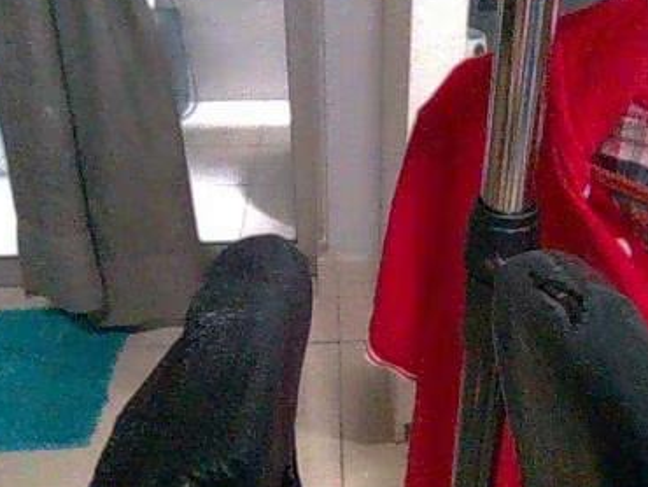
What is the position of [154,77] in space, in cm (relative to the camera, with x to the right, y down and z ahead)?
(-25.7, -25.2, 108.8)

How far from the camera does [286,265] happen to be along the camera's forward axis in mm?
86

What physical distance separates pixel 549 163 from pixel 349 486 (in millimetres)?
854

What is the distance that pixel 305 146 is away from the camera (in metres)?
1.341

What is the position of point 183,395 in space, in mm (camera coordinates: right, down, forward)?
(-13, 14, 68)

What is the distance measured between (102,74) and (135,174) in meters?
0.172

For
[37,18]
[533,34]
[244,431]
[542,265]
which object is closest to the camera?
[244,431]

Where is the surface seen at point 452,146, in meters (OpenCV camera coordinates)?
(0.075, -0.056, 0.412)

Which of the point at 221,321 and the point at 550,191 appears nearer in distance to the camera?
the point at 221,321

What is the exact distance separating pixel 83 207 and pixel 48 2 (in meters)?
0.335

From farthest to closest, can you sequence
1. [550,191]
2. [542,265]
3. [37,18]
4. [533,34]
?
[37,18] → [550,191] → [533,34] → [542,265]

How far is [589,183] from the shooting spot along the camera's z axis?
0.353 meters

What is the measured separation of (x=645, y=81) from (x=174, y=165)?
0.929 metres

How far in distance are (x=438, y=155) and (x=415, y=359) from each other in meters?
0.158

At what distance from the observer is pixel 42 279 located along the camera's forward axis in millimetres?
1245

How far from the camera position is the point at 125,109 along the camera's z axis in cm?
109.9

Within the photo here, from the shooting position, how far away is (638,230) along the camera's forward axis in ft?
1.165

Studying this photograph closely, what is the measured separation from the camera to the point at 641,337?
7.2 cm

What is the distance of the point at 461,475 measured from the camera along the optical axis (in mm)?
381

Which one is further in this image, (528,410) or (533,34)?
(533,34)

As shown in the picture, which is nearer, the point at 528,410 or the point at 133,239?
the point at 528,410

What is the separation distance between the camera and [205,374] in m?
0.069

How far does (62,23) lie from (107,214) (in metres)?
0.319
